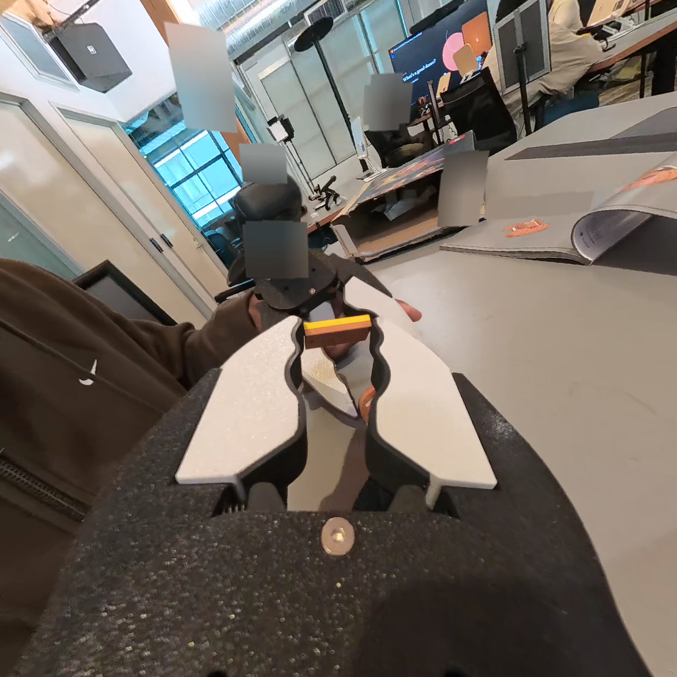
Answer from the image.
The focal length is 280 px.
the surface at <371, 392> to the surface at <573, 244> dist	220mm.
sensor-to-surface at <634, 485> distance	130mm.
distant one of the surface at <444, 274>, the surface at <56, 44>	The surface at <56, 44>.
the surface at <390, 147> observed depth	3715mm.
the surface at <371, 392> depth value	222mm.
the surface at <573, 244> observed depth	248mm.
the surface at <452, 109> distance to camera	2003mm.
